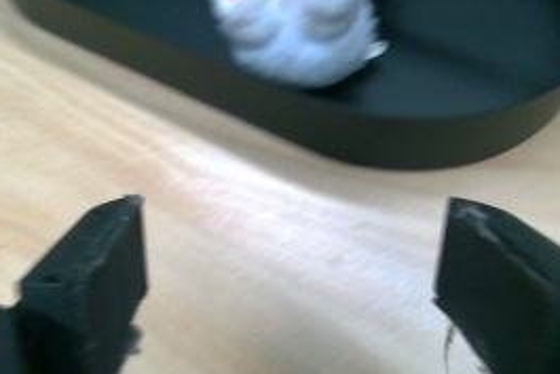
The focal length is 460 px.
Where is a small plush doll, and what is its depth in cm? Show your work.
Location: (290, 3)
Opposite edges: (218, 23), (375, 23)
Apparent size = 375 − 218 = 157 px
Real size ≈ 5.6 cm
Distance = focal length × real size ÷ apparent size = 460 × 5.6 ÷ 157 = 16.4 cm
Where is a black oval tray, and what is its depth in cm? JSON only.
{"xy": [499, 26], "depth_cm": 19.1}
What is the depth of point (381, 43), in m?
0.194
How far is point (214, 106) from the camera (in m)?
0.185
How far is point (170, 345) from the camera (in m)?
0.142
